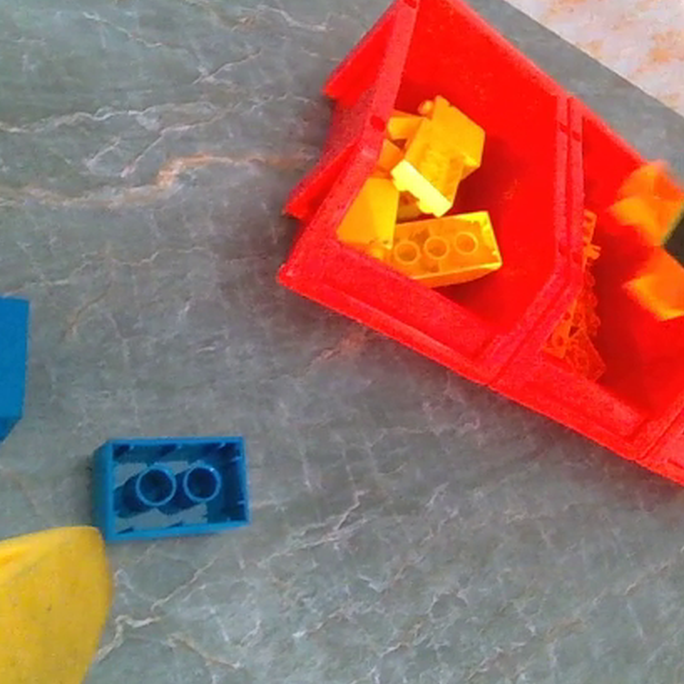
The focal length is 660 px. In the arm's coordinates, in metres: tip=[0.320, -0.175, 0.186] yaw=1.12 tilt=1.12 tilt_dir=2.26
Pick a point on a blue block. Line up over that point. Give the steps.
Blue block: at (156, 487)
Going straight down, the gripper lands at: (82, 623)
Offset right in the image ≈ 0.009 m
Offset up in the image ≈ 0.042 m
Image right, in the arm's axes = (cos(yaw), sin(yaw)) = (cos(1.12), sin(1.12)) = (0.436, 0.900)
Image up, in the arm's axes = (-sin(yaw), cos(yaw)) = (-0.900, 0.436)
Move = offset right × image right + offset up × image up = 0.009 × (0.436, 0.900) + 0.042 × (-0.900, 0.436) = (-0.034, 0.026) m
Goal = tip + move = (0.320, -0.175) + (-0.034, 0.026) = (0.286, -0.149) m
Length of the move = √((-0.034)² + 0.026²) = 0.043 m
Already lined up (within 0.02 m)? 0.043 ≥ 0.02, so no
